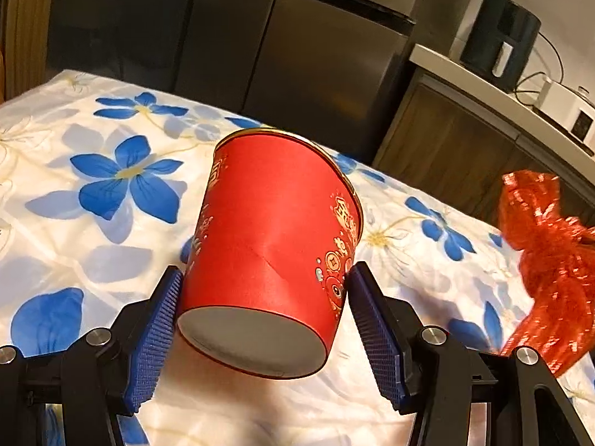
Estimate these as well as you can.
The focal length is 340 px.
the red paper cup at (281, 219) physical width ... 5.4 cm.
